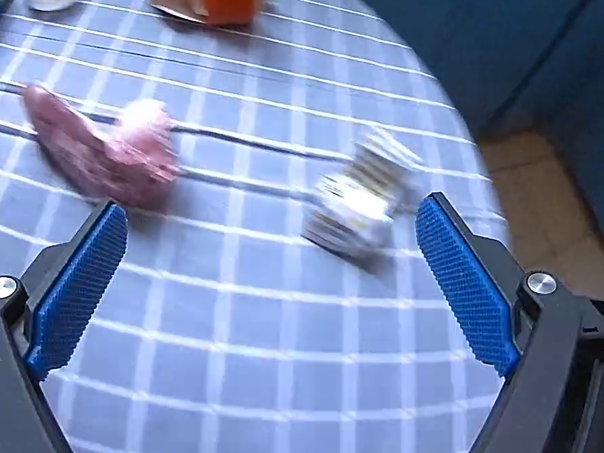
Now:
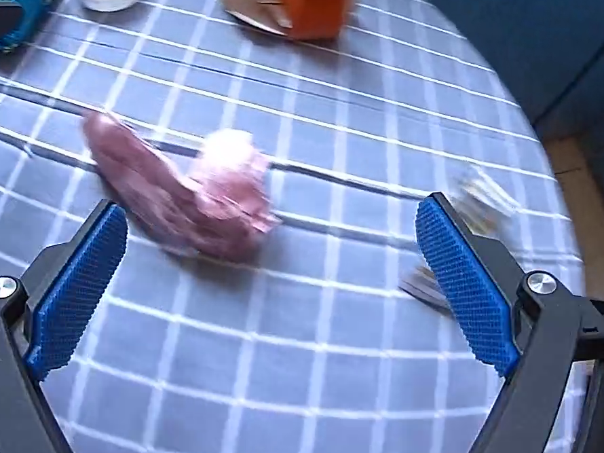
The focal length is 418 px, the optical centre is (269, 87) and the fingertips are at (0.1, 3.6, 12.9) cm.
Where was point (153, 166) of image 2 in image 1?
[76, 125]
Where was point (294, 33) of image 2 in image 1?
[211, 20]
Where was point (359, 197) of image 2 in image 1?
[264, 157]
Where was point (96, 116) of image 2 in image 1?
[32, 87]
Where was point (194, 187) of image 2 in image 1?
[105, 139]
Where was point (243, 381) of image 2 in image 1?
[155, 315]
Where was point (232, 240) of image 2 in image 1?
[140, 187]
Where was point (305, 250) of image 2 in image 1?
[209, 200]
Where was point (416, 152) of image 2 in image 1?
[322, 118]
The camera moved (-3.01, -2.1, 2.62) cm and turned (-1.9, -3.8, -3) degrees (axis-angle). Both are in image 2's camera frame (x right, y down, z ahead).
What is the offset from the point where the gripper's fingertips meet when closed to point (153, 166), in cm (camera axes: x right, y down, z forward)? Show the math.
In image 1: (76, 125)
Lens distortion: large, but it has little effect on this depth
With the camera's turn undone = (76, 125) rotated by (1.9, 3.8, 3) degrees = (108, 101)
Shift in y = 101 - 166 = -65 px
Pixels from centre = 101 - 87 = 14 px
Depth = (focal length * move down - pixels from centre * move ahead) / shift = (418 * (-2.1) - 14 * 2.62) / (-65) = (-877.8 - 36.68) / (-65) = -914.48 / (-65) = 14.1 cm
Right of the camera: about -4.0 cm
Down from the camera: about 2.8 cm
Offset = (right, down, depth) - fingertips = (-4.0, 2.8, 14.1) - (0.1, 3.6, 12.9) = (-4.1, -0.8, 1.2) cm
If I closed now, would that point be between the fingertips? maybe
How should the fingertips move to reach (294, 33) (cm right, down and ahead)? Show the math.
In image 1: (211, 20)
Lens distortion: small
With the camera's turn undone = (211, 20) rotated by (1.9, 3.8, 3) degrees = (243, 4)
Shift in x = 243 - 294 = -51 px
Pixels from centre = 243 - 269 = -26 px
Depth = (focal length * move right - pixels from centre * move ahead) / shift = (418 * (-3.01) - (-26) * 2.62) / (-51) = (-1258.18 - (-68.12)) / (-51) = -1190.06 / (-51) = 23.3 cm
Right of the camera = (x - centre x) * depth / focal length = (294 - 269) * 23.3 / 418 = 1.4 cm
Down from the camera = (y - centre y) * depth / focal length = (33 - 87) * 23.3 / 418 = -3.0 cm
Offset = (right, down, depth) - fingertips = (1.4, -3.0, 23.3) - (0.1, 3.6, 12.9) = (1.3, -6.6, 10.4) cm
If I closed now, would that point be between the fingertips? no
